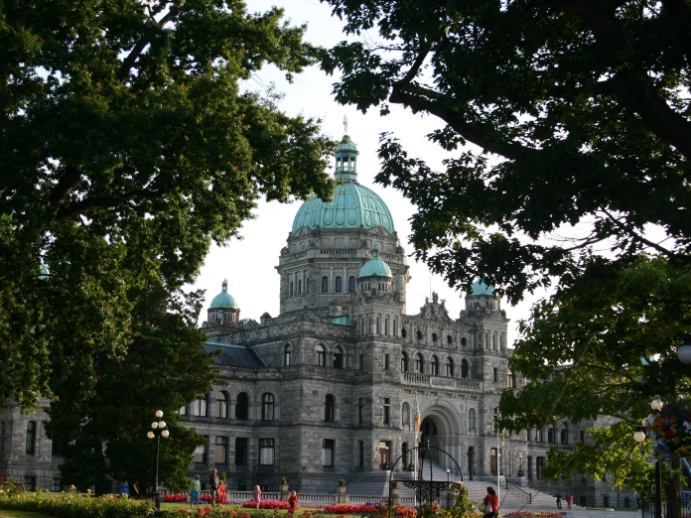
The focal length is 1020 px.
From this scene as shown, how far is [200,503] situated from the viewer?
4508 centimetres

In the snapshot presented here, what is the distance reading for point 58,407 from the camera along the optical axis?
45356mm

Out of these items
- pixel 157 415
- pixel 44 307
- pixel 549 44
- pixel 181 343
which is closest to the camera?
pixel 549 44

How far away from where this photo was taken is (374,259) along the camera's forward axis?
2916 inches

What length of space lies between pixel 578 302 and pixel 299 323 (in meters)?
51.4

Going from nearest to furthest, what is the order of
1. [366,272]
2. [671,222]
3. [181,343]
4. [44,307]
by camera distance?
[671,222], [44,307], [181,343], [366,272]

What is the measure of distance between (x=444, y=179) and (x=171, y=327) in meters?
32.1

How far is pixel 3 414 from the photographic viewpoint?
60.5m

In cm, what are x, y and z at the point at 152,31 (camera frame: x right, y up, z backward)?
(-483, 570, -2556)

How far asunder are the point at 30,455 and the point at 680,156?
5077 cm

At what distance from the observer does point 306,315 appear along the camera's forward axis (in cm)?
7126

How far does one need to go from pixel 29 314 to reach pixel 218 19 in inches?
362

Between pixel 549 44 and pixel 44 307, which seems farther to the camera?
pixel 44 307

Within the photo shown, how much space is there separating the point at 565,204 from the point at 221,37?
575 inches

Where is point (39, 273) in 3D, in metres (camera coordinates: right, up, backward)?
(-7.83, -0.37, -26.15)

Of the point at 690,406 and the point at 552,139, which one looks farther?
the point at 690,406

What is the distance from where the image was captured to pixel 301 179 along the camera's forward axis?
28.5 meters

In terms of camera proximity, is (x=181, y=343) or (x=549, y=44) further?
(x=181, y=343)

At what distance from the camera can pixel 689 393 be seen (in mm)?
26782

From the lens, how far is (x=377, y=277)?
72.9m

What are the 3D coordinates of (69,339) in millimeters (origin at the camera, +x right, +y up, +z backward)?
(-7423, -2172, -27463)

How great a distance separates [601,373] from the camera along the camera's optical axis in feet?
93.7

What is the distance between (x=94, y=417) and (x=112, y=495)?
12142 millimetres
